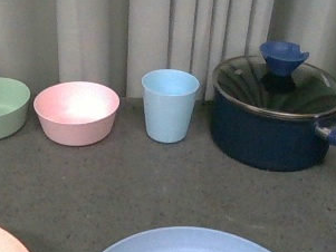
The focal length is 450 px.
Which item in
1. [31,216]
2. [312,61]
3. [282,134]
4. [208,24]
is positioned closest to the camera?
[31,216]

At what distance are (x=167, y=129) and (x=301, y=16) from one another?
27.4cm

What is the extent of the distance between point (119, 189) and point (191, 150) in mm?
126

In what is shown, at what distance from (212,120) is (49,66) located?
0.28m

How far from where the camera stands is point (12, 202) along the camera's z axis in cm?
49.7

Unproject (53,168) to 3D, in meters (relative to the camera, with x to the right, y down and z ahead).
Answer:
(-0.145, 0.053, 0.557)

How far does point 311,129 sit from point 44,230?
1.079 ft

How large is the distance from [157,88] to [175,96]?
70 mm

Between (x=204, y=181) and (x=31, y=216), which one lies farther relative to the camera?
(x=204, y=181)

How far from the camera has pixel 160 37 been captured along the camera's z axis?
66.5cm

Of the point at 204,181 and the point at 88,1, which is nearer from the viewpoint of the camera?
the point at 204,181

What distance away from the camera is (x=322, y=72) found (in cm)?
63.2

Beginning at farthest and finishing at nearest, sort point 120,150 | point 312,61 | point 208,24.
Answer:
point 312,61, point 208,24, point 120,150

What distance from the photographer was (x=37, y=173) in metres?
0.54

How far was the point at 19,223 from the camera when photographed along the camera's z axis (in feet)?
1.54

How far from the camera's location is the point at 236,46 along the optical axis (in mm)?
686

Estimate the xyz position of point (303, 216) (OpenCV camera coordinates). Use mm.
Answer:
(150, 100, 521)

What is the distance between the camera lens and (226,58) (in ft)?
2.30

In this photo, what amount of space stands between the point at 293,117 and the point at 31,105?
0.39 m

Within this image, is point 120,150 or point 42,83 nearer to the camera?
point 120,150

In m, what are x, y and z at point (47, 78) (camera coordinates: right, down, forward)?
(-0.201, -0.079, 0.723)

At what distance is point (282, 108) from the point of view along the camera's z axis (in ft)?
1.79

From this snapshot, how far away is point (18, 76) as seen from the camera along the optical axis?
0.70 m
